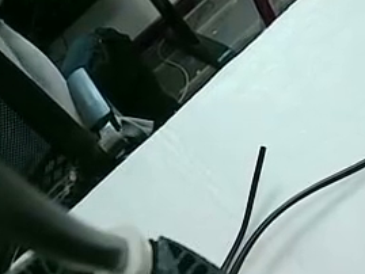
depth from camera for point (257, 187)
34.3 centimeters

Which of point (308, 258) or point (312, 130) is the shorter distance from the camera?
point (308, 258)

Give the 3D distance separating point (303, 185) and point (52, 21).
157.6 centimeters

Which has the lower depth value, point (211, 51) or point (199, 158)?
point (199, 158)

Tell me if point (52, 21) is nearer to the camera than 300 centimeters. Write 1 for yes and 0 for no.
1

